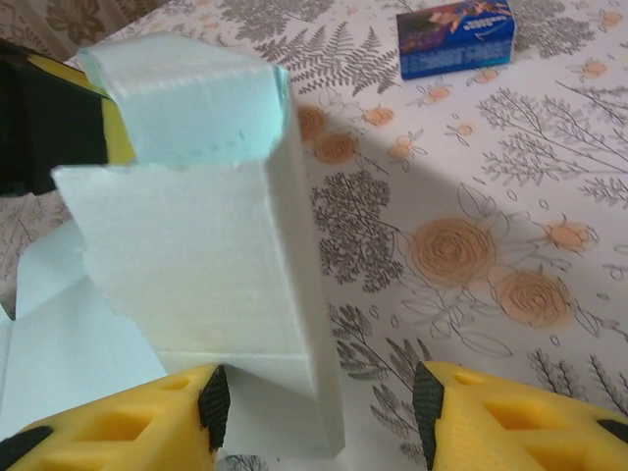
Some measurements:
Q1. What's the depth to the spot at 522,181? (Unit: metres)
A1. around 0.205 metres

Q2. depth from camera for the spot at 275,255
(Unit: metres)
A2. around 0.066 metres

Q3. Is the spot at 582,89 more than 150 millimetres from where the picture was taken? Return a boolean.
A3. true

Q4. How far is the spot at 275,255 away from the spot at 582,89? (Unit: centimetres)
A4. around 25.5 centimetres

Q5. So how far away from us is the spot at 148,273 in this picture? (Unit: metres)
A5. around 0.072 metres

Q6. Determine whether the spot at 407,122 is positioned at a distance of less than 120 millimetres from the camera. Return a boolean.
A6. false

